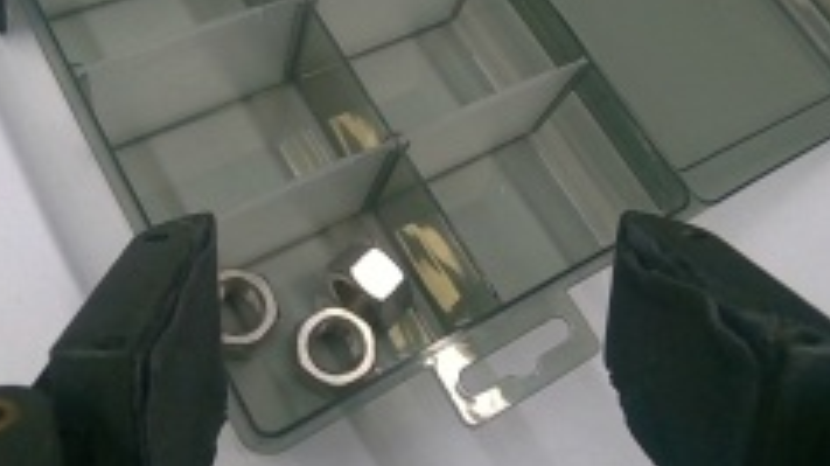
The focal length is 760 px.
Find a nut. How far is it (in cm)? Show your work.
Position in the image: (369, 282)
Edges: (340, 254), (402, 316)
Size in the image = √((402 − 340)² + (316 − 254)²) = 88 px
True size ≈ 2.4 cm
Depth = focal length × true size ÷ size in the image = 760 × 2.4 ÷ 88 = 20.7 cm
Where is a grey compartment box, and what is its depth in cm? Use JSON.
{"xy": [436, 29], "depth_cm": 25.9}
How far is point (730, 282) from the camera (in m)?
0.08
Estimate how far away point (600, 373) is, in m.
0.23
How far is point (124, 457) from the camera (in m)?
0.07
